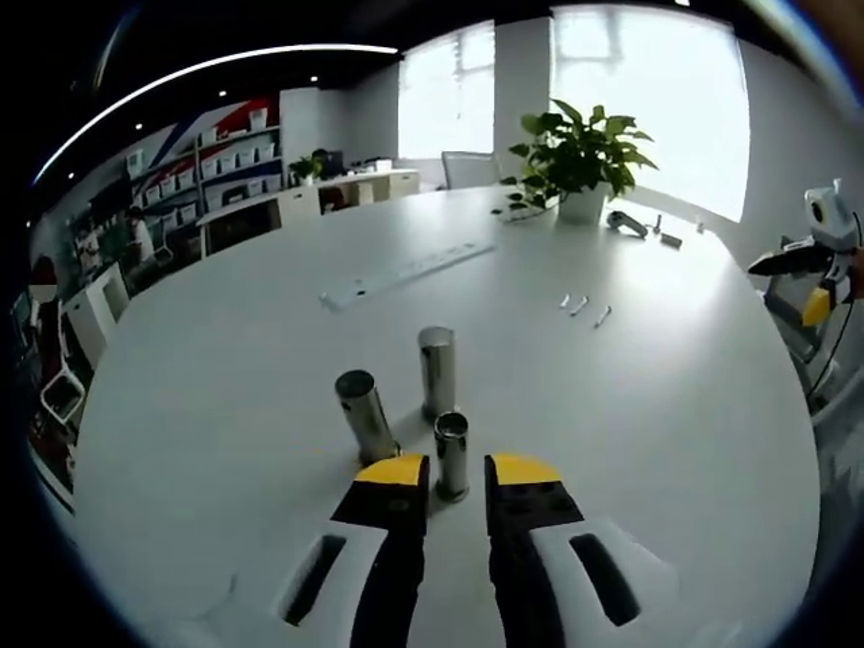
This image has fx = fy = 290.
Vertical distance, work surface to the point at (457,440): 5.9cm
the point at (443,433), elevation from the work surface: 6.1cm
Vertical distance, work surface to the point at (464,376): 0.0cm
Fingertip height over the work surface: 4.2cm
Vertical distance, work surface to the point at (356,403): 6.0cm
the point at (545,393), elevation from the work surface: 0.0cm
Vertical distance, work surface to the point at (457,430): 6.1cm
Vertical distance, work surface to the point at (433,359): 5.5cm
